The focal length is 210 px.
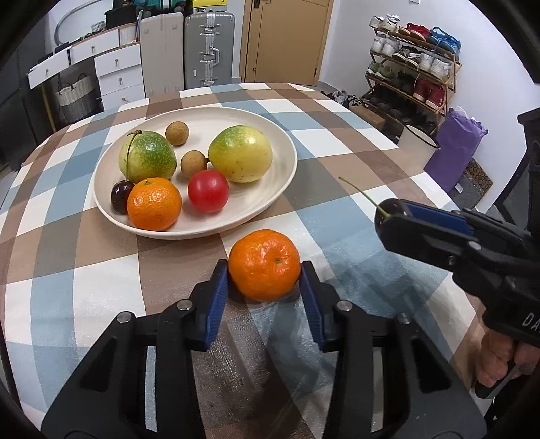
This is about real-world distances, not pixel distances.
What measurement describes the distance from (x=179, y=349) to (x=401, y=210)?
10.5 centimetres

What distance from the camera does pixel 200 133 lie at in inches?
10.32

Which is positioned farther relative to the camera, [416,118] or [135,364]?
[416,118]

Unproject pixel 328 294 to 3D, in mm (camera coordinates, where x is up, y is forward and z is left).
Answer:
(-38, 88, -30)

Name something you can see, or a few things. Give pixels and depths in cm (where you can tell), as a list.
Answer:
- plate (277, 189)
- tangerine (265, 265): 11.8 cm
- tablecloth (338, 209): 20.5 cm

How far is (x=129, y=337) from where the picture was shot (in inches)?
2.12

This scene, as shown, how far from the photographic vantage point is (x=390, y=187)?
0.806 ft

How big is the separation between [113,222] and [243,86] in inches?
17.74

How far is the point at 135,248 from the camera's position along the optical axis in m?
0.153

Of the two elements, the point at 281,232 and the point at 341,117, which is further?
the point at 341,117

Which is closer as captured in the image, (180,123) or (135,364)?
(135,364)

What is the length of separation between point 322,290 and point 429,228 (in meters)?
0.059

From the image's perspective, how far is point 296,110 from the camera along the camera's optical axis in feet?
1.216

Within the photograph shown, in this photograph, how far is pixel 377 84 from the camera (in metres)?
1.463

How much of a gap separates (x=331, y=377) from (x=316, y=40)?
331.7 cm

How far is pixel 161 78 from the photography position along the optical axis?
1275 millimetres

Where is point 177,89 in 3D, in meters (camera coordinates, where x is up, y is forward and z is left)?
(1.017, 1.402, 0.721)

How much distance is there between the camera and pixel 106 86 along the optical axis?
1.116 m
